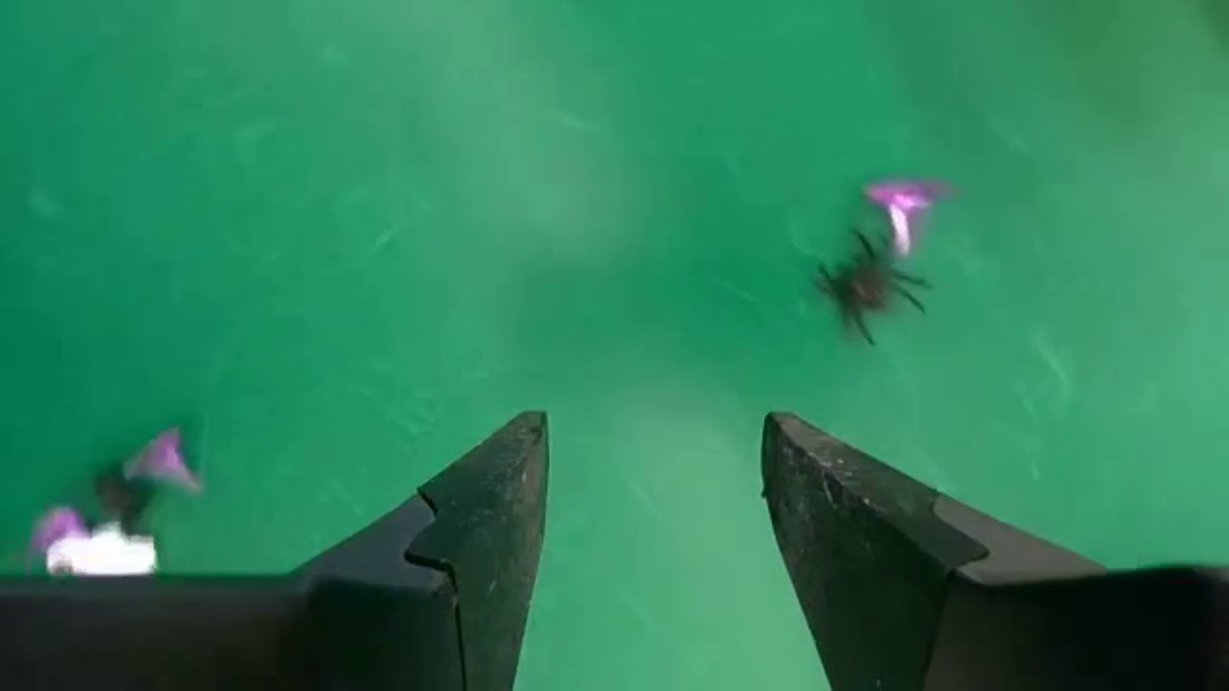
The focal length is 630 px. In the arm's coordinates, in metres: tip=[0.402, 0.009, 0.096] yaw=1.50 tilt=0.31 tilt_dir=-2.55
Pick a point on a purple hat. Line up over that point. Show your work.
Purple hat: pixel (899, 198)
Where the gripper would land: (700, 365)
Offset right in the image ≈ 0.059 m
Offset up in the image ≈ 0.052 m
Image right, in the arm's axes = (cos(yaw), sin(yaw)) = (cos(1.50), sin(1.50)) = (0.071, 0.997)
Image up, in the arm's axes = (-sin(yaw), cos(yaw)) = (-0.997, 0.071)
Move = offset right * image right + offset up * image up = 0.059 * (0.071, 0.997) + 0.052 * (-0.997, 0.071) = (-0.048, 0.063) m
Target = tip + move = (0.402, 0.009) + (-0.048, 0.063) = (0.354, 0.072) m
Length of the move = sqrt((-0.048)^2 + 0.063^2) = 0.079 m
Lined up to begin with (within 0.02 m)? 0.079 >= 0.02, so no
